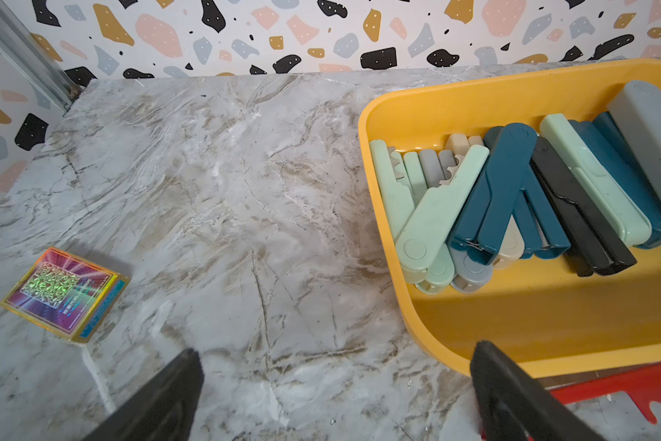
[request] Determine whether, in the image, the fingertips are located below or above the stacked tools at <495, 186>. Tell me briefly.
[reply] In the image, the fingertips are below the stacked tools at <495, 186>.
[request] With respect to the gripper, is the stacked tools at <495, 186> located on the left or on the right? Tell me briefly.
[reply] Confirmed: right.
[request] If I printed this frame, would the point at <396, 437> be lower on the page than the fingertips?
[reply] Yes.
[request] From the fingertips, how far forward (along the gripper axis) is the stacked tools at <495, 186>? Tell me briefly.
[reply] I'd say 15.5cm.
